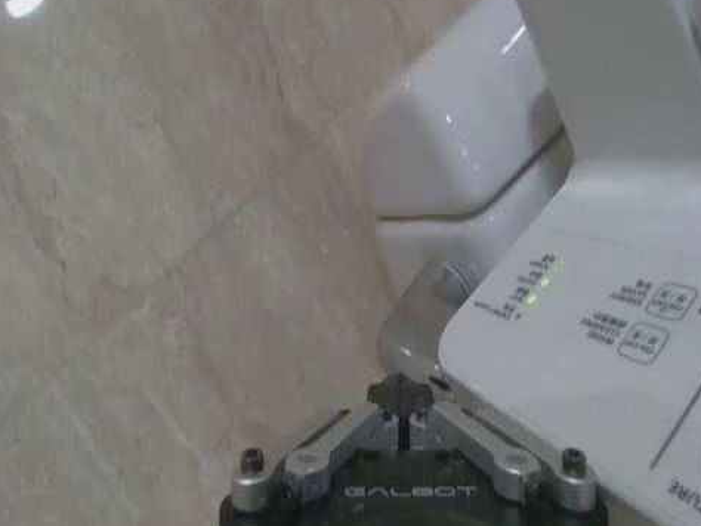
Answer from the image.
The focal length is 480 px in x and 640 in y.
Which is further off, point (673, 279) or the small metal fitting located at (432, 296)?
the small metal fitting located at (432, 296)

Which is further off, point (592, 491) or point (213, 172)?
point (213, 172)

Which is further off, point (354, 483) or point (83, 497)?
point (83, 497)

